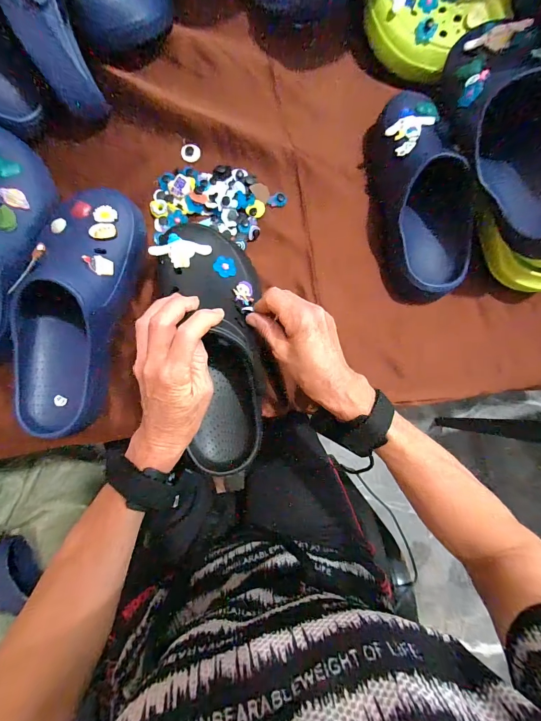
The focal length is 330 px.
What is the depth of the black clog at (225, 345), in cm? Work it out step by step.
Edge pixels: (194, 223), (243, 471)
True span: about 26.6 cm
Span in pixels = sqrt((243 - 194)^2 + (471 - 223)^2) = 253 px
Depth = focal length * true span / span in pixels = 330 * 26.6 / 253 = 34.7 cm
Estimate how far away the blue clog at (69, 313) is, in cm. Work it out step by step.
Edge pixels: (103, 188), (35, 437)
True span: about 28.0 cm
Span in pixels = sqrt((103 - 35)^2 + (437 - 188)^2) = 258 px
Depth = focal length * true span / span in pixels = 330 * 28.0 / 258 = 35.8 cm
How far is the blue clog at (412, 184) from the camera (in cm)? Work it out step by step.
Edge pixels: (404, 91), (435, 301)
True span: about 25.5 cm
Span in pixels = sqrt((435 - 404)^2 + (301 - 91)^2) = 212 px
Depth = focal length * true span / span in pixels = 330 * 25.5 / 212 = 39.7 cm
